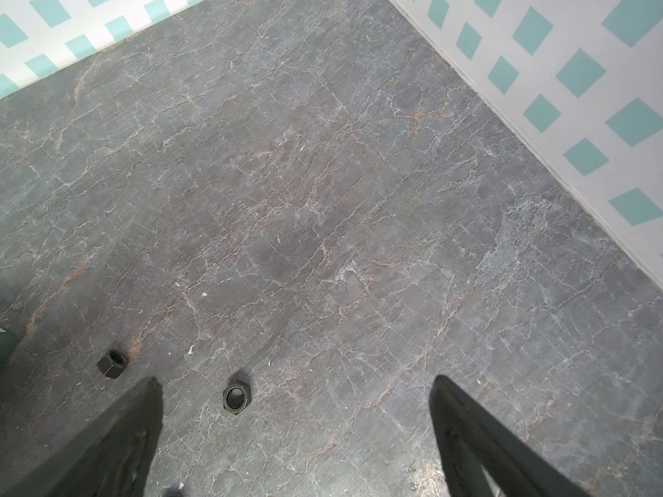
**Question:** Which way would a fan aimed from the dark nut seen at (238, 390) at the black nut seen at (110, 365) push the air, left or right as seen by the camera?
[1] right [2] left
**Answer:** 2

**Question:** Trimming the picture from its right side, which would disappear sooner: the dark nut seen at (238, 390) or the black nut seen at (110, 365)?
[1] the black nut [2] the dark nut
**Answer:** 2

